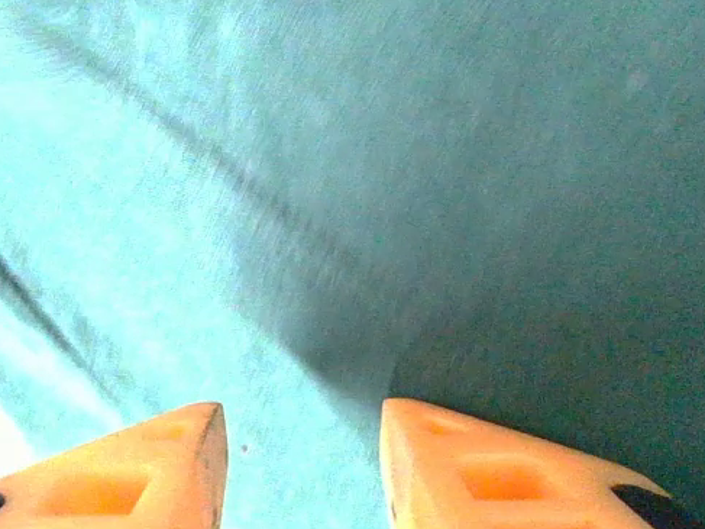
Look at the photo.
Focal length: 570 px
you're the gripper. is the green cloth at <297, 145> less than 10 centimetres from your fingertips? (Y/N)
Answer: Y.
